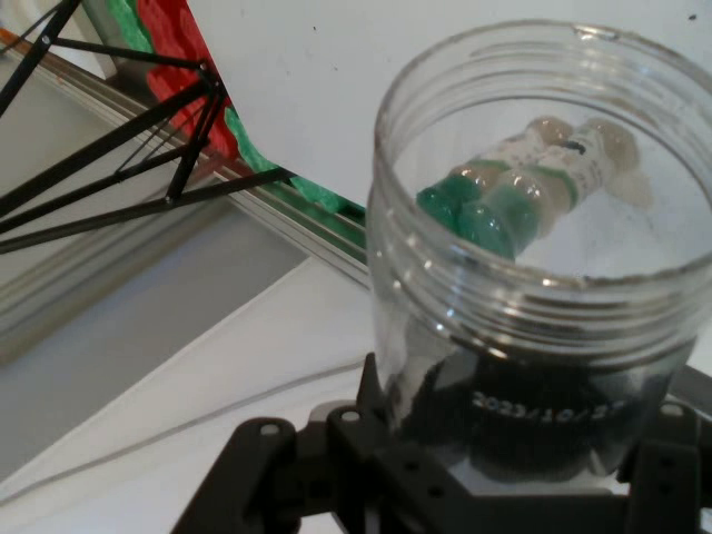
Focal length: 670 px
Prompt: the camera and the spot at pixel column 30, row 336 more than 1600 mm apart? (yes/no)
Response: No.

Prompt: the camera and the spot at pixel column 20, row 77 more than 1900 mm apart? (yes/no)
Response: No.

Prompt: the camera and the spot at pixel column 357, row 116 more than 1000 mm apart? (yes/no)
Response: No.

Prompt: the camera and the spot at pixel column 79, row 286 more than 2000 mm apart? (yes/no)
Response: No.

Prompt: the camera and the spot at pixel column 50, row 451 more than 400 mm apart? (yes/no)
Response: Yes.

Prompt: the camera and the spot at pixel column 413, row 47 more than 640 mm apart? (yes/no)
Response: No.

